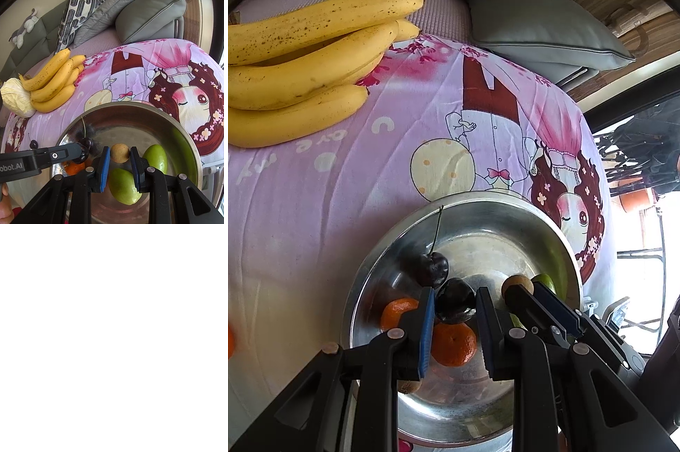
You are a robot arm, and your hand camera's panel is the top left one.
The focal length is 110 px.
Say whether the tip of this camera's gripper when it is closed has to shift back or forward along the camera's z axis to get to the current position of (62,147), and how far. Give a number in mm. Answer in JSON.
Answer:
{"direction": "back", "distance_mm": 20}

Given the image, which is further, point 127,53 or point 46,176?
point 127,53

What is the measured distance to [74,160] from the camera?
0.407ft

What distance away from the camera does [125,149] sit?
11.5cm

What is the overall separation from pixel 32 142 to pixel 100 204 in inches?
9.44

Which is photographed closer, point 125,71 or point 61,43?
point 125,71

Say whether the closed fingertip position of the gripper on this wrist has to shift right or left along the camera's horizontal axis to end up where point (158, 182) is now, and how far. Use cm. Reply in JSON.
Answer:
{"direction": "right", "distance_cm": 2.2}

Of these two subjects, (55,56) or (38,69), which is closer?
(55,56)

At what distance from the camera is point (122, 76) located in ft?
0.767

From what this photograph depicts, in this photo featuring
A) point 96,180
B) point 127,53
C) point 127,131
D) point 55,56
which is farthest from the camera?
point 127,53

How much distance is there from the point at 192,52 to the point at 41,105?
463 mm

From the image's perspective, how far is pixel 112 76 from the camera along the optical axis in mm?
244

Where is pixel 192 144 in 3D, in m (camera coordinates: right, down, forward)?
(0.097, 0.037, 0.096)

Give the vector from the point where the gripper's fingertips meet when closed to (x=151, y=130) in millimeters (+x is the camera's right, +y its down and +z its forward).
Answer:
(49, -22, 23)

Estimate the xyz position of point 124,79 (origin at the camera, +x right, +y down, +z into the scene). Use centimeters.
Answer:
(2.7, -7.4, 22.7)

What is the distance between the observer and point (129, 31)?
291mm

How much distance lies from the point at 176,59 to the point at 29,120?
0.510 meters

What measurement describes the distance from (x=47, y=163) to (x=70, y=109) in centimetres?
17.2

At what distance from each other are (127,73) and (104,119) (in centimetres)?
12.6

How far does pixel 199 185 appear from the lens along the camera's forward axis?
6.8cm

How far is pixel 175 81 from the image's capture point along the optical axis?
173 millimetres

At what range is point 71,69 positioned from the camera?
9.92 inches

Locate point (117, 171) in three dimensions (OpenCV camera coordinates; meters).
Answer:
(0.007, 0.076, 0.121)

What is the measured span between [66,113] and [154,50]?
28.8 cm

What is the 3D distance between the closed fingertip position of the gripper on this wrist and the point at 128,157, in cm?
1.5

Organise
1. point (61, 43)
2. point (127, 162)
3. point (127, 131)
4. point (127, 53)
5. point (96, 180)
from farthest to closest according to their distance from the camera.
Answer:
point (61, 43), point (127, 53), point (127, 131), point (127, 162), point (96, 180)

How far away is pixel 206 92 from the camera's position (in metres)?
0.137
